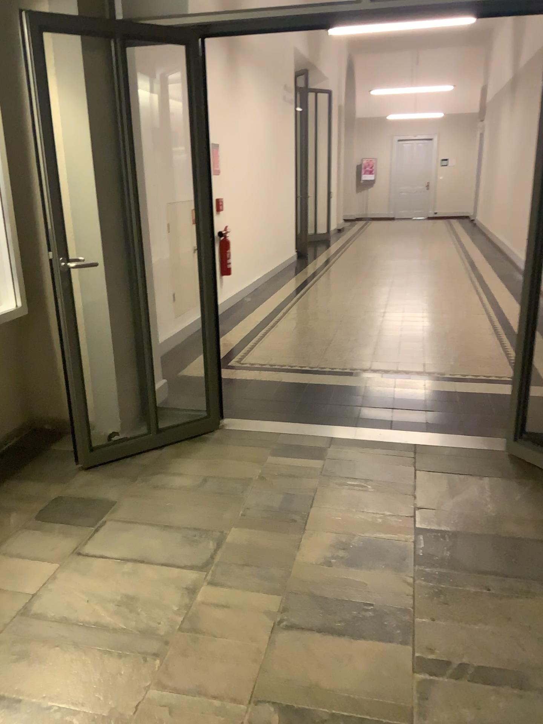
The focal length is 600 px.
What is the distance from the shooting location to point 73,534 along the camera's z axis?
251 centimetres

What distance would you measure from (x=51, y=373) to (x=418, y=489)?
7.10 ft

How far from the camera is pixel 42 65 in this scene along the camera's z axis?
2568 millimetres

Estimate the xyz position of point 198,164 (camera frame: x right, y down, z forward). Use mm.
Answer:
(-370, -972, 3088)

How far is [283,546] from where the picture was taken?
2418 millimetres

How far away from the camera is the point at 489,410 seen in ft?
12.2

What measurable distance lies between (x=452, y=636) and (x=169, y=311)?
3072mm

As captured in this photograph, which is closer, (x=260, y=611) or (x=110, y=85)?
(x=260, y=611)

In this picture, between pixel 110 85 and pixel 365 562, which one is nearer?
pixel 365 562

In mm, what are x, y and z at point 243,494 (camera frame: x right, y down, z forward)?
(-126, 655, 2807)

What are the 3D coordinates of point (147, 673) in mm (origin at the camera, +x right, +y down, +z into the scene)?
(-371, 960, 1816)

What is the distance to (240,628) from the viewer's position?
1.99 meters

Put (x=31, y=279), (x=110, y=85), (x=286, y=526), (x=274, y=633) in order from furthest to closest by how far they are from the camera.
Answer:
(x=31, y=279)
(x=110, y=85)
(x=286, y=526)
(x=274, y=633)

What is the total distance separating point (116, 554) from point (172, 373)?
132 centimetres

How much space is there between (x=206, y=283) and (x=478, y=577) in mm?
1948

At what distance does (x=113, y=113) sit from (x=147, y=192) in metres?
1.60

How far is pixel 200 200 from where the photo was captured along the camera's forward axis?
124 inches

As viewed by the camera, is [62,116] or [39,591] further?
[62,116]

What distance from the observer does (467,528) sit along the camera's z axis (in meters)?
2.51

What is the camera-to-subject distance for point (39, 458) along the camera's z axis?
320 cm

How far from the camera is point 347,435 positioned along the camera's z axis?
3.39m

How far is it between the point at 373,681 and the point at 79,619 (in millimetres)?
987

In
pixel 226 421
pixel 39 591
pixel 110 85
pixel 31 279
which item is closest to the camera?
pixel 39 591
